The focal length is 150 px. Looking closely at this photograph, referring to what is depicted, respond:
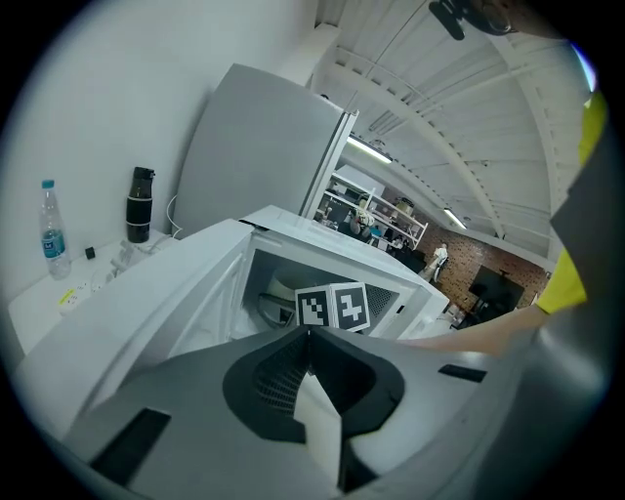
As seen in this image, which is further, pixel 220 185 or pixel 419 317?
pixel 220 185

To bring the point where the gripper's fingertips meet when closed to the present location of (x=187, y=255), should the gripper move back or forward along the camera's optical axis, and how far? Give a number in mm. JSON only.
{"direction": "back", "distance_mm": 36}

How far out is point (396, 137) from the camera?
216.0cm

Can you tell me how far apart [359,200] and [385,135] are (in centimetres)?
150.9

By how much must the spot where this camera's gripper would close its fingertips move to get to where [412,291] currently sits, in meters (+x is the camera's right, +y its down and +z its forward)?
(0.197, 0.032, 0.154)

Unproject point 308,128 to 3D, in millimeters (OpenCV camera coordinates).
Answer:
(-18, -462, 464)

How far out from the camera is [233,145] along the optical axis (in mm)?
424

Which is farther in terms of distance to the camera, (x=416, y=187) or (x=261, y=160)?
(x=416, y=187)

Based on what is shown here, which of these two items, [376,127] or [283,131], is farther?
[376,127]

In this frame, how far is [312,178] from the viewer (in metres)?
0.546

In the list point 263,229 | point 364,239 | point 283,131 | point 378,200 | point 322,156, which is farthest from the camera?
point 378,200

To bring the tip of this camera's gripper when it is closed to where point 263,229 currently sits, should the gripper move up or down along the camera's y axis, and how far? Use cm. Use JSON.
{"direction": "up", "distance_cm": 7.9}

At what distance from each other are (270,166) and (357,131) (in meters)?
3.288

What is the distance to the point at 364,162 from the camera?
3399 mm

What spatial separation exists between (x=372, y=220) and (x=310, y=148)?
161.8 cm

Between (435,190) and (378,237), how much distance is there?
7.499 feet

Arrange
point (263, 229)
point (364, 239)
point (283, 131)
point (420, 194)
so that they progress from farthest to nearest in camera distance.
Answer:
point (420, 194) → point (364, 239) → point (283, 131) → point (263, 229)

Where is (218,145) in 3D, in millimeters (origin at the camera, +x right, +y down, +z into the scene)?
(-338, -376, 406)

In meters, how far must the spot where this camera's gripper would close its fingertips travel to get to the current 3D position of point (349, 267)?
0.120

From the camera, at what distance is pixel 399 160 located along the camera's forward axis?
2.917 metres

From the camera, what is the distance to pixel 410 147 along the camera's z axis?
2.250 metres

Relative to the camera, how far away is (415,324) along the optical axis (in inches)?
10.24

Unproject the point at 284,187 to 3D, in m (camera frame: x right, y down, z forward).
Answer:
(-0.108, -0.242, 0.532)

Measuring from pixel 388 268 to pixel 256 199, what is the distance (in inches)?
19.56

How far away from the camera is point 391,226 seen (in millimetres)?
3447

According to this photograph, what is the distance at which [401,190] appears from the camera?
376.3 centimetres

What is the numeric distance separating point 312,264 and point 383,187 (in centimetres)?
484.3
